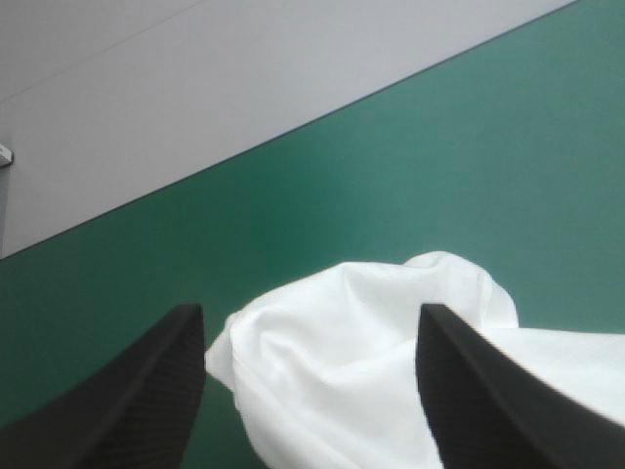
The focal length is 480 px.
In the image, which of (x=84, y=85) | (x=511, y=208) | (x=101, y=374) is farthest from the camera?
(x=84, y=85)

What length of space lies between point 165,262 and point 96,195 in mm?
121

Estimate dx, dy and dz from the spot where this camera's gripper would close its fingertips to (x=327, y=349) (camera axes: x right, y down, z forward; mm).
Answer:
(10, 50, 164)

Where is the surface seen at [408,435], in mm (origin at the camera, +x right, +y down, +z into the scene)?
(53, 119, 257)

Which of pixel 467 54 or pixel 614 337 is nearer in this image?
pixel 614 337

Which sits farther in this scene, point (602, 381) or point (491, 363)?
point (602, 381)

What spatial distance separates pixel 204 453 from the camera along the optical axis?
1.034 feet

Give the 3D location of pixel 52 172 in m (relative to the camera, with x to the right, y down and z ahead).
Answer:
(-0.263, -0.039, 0.501)

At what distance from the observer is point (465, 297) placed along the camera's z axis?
0.293 m

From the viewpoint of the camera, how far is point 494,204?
13.26 inches

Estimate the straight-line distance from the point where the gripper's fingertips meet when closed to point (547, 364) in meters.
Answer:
0.189

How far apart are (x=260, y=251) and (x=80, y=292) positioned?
163mm

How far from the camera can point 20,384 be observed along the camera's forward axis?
0.385 m

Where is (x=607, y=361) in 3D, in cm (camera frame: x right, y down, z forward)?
(15.4, 7.8, 25.1)

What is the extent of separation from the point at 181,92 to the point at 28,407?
12.25 inches

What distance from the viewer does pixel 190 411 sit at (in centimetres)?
10.9

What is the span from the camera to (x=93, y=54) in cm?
58.0

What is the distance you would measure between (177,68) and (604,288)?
43.7 centimetres

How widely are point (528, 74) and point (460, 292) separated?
0.639 ft

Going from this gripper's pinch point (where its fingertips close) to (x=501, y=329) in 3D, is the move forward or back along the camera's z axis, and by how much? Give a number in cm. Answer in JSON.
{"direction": "forward", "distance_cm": 15.3}

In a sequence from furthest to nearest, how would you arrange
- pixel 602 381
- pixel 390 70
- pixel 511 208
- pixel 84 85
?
1. pixel 84 85
2. pixel 390 70
3. pixel 511 208
4. pixel 602 381

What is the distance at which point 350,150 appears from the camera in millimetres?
398

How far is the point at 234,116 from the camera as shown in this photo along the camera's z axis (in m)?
0.459

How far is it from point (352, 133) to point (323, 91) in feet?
0.195

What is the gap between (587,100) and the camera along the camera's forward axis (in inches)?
13.91

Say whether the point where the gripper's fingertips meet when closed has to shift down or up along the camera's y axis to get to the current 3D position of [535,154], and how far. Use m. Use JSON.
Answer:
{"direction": "up", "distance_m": 0.071}

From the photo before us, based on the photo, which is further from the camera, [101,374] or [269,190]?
[269,190]
